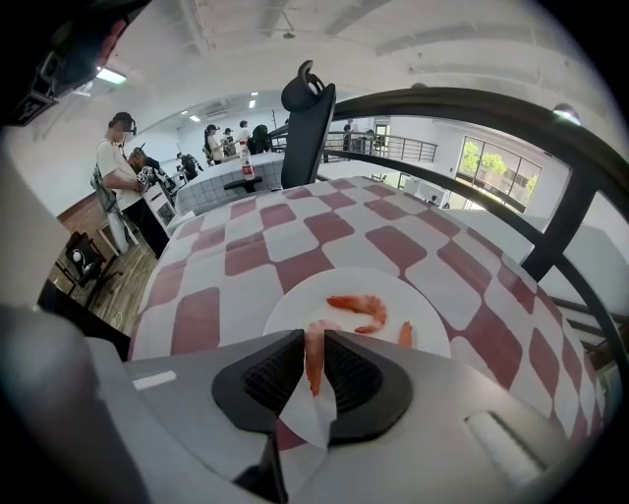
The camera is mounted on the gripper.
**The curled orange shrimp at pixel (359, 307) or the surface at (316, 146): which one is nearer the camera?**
That's the curled orange shrimp at pixel (359, 307).

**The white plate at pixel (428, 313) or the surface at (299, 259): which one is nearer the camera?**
That's the white plate at pixel (428, 313).

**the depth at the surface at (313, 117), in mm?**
The surface at (313, 117) sits about 423 mm away.

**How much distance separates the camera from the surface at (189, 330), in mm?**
Its depth is about 121 mm.

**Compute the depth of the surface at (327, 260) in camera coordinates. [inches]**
The camera is 7.2 in from the surface at (327, 260).

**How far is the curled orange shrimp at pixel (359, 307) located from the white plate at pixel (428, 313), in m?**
Around 0.064 m.

